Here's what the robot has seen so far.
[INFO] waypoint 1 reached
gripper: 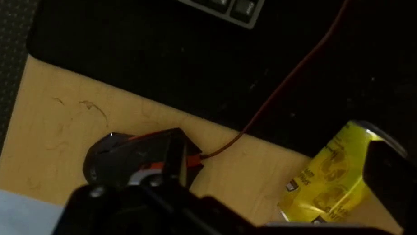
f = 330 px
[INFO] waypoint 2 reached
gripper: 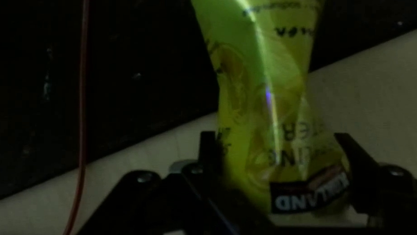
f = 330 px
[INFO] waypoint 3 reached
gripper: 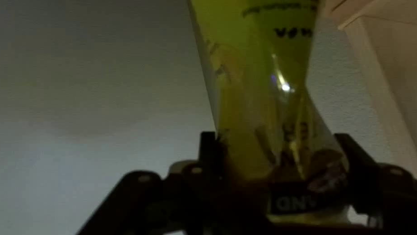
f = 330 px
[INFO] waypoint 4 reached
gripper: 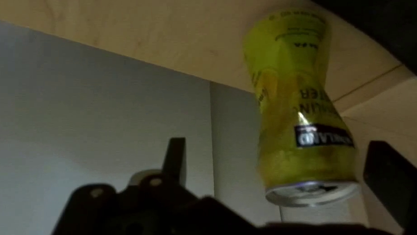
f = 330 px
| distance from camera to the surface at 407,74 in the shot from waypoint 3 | 282 millimeters |
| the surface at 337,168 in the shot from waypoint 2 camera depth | 123 millimeters |
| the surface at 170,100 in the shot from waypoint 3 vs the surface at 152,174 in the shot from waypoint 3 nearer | The surface at 152,174 in the shot from waypoint 3 |
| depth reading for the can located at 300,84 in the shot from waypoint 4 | 193 millimeters |
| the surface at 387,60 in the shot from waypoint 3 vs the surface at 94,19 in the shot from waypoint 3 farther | The surface at 94,19 in the shot from waypoint 3 |
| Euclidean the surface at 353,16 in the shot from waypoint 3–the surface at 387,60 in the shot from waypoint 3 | 46 millimeters |
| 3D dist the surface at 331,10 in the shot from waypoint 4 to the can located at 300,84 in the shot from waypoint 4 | 72 millimeters |
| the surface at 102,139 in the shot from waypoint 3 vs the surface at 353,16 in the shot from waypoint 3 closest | The surface at 353,16 in the shot from waypoint 3 |
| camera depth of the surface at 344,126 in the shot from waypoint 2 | 184 millimeters |
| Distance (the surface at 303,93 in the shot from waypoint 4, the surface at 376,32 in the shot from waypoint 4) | 104 millimeters |
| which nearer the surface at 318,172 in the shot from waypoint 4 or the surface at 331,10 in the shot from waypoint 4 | The surface at 318,172 in the shot from waypoint 4 |
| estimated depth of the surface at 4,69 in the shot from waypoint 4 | 508 millimeters |
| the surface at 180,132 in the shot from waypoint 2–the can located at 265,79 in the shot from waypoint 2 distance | 78 millimeters |
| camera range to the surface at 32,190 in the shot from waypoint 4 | 499 millimeters |
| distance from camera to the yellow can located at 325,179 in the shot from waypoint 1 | 303 millimeters |
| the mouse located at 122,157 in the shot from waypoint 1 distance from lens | 312 millimeters |
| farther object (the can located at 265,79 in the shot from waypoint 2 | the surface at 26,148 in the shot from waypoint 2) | The surface at 26,148 in the shot from waypoint 2 |
